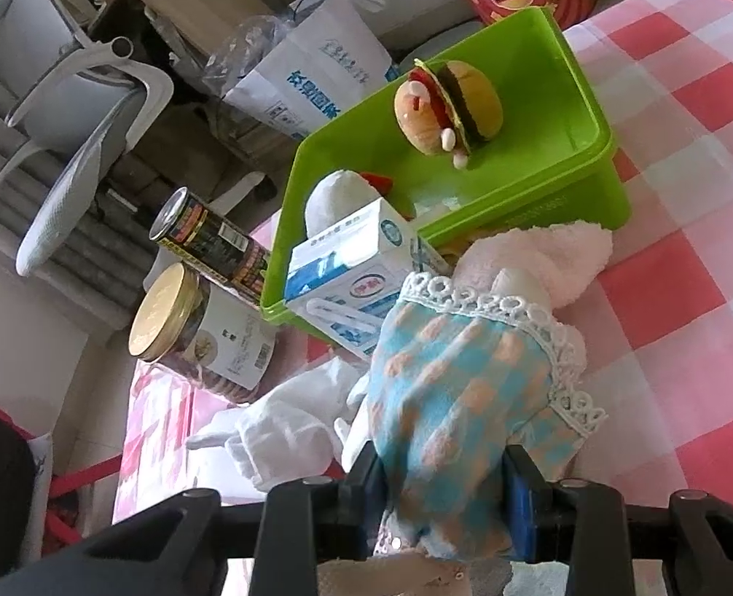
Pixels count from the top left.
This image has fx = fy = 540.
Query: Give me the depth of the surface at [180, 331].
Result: The depth is 38.6 centimeters.
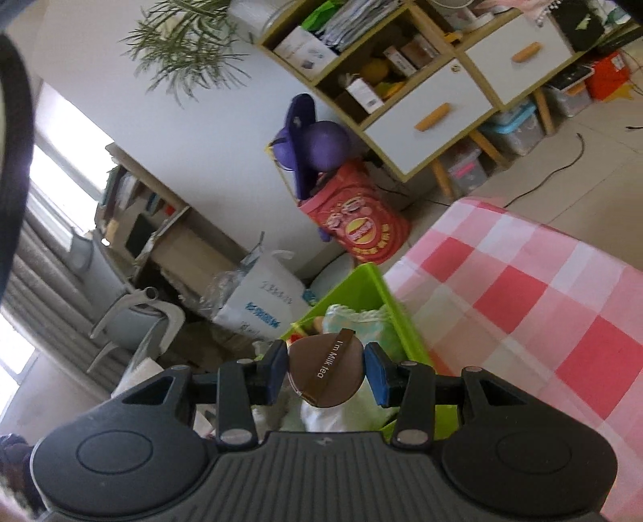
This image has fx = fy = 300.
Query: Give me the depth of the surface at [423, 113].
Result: The depth is 70.8 centimeters.
